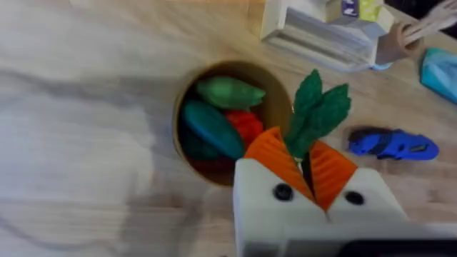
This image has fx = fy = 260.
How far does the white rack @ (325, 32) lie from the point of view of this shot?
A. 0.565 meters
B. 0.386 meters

B

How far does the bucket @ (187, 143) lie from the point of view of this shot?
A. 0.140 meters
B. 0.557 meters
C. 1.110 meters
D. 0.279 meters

D

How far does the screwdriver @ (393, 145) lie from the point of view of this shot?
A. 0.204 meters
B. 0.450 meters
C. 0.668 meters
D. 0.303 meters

B

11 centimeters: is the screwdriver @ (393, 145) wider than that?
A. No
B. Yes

A

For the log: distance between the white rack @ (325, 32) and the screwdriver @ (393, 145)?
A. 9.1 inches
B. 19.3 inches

A

